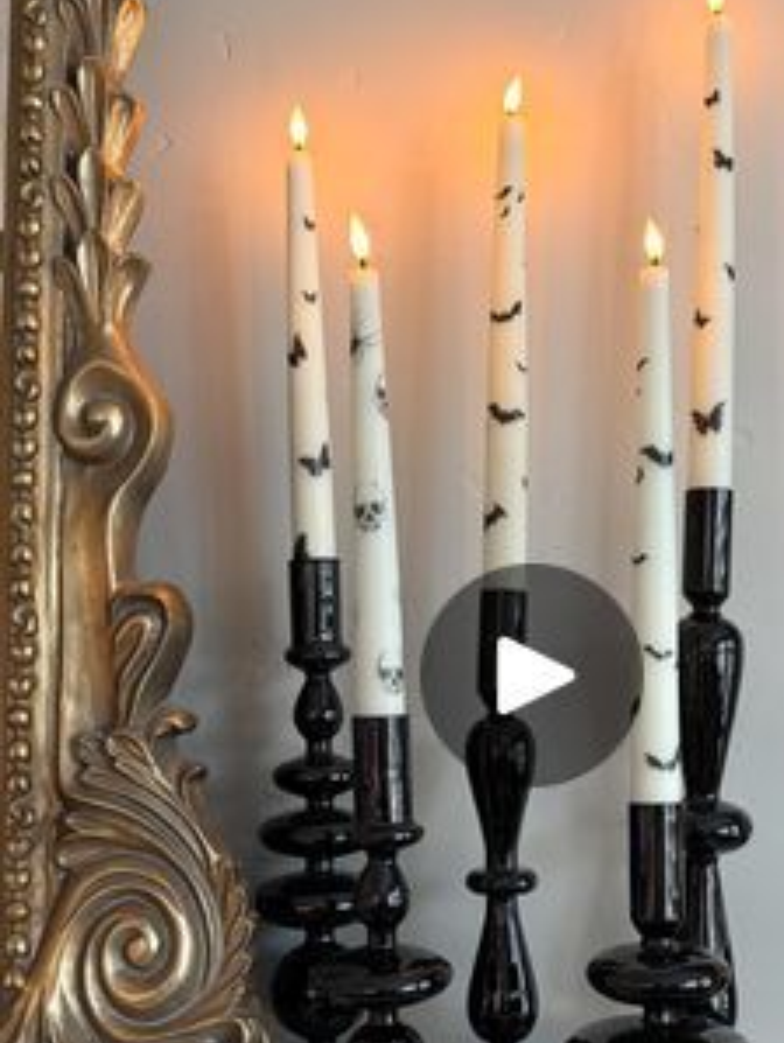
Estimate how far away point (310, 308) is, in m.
0.69
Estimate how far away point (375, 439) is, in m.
0.62
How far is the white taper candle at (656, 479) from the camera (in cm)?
61.1
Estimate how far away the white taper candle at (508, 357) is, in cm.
67.3
